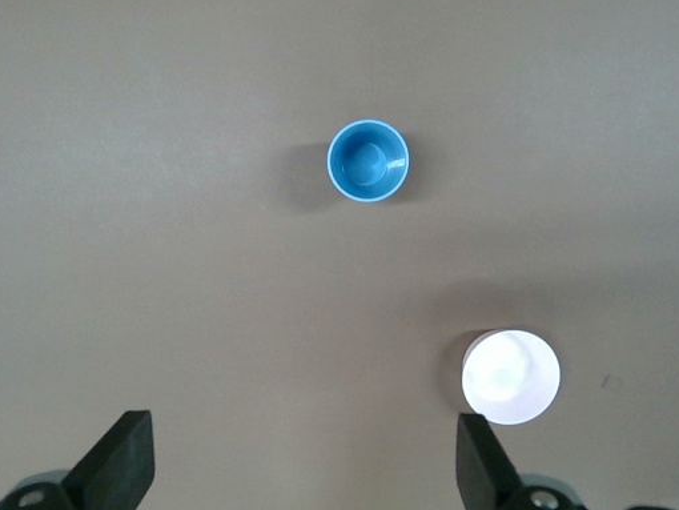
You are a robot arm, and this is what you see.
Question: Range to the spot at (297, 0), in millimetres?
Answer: ~600 millimetres

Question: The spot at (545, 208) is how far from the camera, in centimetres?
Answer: ~64.2 centimetres

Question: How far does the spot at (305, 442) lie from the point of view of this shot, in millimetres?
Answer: ~688 millimetres

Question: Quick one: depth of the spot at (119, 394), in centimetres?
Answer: ~67.6 centimetres

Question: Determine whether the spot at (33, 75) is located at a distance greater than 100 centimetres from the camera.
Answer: No

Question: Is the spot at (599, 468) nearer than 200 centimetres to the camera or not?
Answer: Yes

